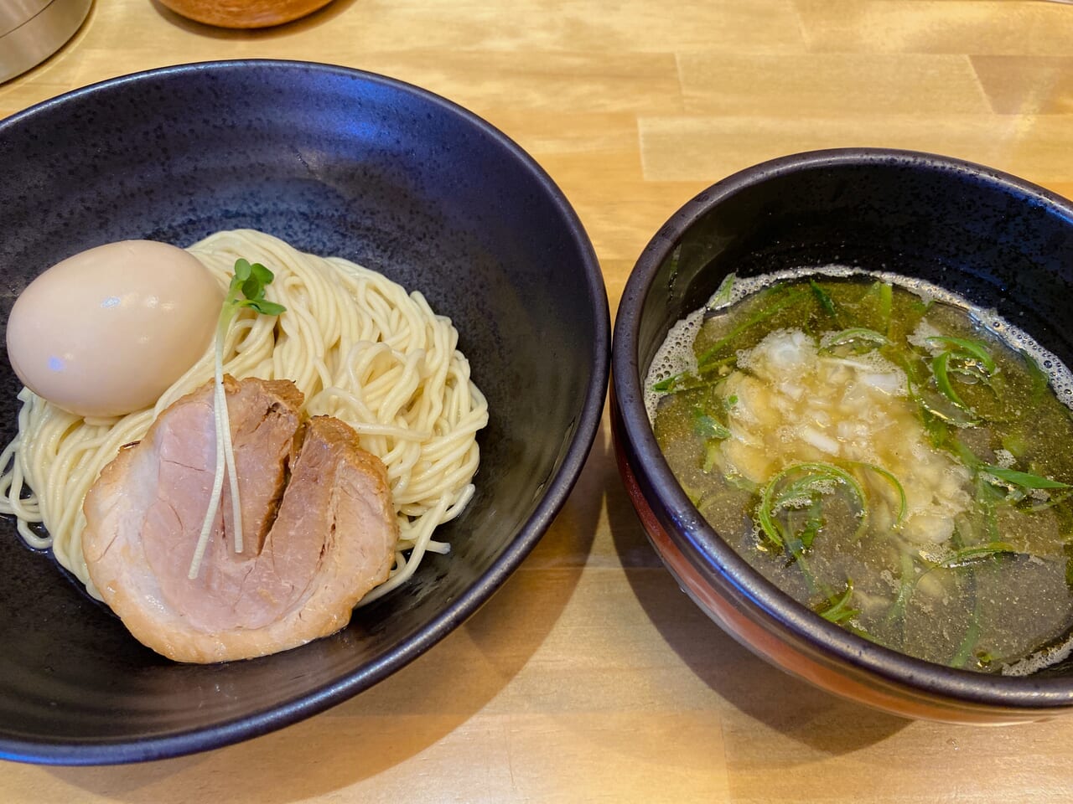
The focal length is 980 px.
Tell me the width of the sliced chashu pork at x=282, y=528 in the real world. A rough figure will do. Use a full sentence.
Width-wise, the sliced chashu pork at x=282, y=528 comes in at 8 centimetres.
